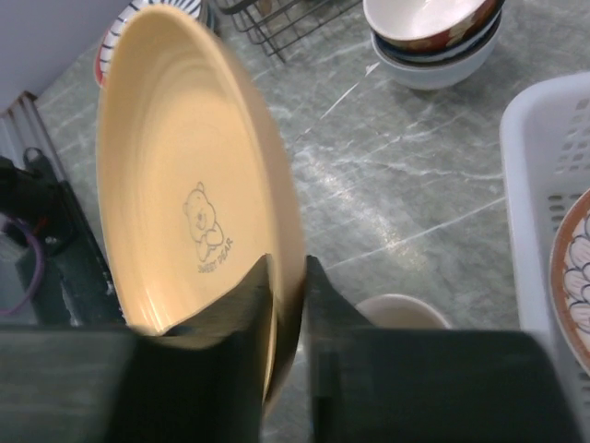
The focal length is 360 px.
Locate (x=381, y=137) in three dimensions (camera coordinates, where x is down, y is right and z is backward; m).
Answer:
(-0.090, 0.087, -0.395)

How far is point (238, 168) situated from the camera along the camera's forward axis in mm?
161

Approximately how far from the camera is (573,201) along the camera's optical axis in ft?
0.998

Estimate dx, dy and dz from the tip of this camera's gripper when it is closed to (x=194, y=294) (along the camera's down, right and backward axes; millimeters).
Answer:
(25, -56, -60)

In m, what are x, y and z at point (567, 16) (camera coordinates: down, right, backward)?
(-0.207, 0.270, -0.364)

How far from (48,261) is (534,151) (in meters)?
0.602

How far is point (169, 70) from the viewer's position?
0.179 metres

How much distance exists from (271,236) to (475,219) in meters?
0.282

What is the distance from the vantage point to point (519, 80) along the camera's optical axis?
36.0 cm

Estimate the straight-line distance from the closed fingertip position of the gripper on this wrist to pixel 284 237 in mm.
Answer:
42

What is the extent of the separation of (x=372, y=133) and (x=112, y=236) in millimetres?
281

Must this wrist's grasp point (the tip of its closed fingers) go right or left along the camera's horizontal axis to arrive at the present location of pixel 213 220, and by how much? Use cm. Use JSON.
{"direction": "left", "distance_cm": 4.0}

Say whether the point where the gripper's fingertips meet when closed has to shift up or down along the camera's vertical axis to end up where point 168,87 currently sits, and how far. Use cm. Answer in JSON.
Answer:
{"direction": "up", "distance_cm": 8.7}

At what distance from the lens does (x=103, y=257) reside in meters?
0.488

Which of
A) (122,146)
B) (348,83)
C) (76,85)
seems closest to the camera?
(122,146)

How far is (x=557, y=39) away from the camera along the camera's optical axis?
0.360 m

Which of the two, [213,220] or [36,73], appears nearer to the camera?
[213,220]

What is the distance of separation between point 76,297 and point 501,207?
51.8 cm

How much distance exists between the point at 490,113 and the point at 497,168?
2.43 inches

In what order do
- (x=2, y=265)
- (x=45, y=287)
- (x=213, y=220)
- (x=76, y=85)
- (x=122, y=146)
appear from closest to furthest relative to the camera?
(x=213, y=220), (x=122, y=146), (x=45, y=287), (x=2, y=265), (x=76, y=85)

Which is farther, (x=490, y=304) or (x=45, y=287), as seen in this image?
(x=45, y=287)

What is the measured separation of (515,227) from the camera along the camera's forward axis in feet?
0.731

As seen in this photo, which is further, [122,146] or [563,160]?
[563,160]

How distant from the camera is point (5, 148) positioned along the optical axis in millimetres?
662

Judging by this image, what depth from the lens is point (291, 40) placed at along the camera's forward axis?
0.492m

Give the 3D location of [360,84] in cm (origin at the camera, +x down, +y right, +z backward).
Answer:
(-16.0, 7.0, -42.7)

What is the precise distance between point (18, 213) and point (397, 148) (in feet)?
1.743
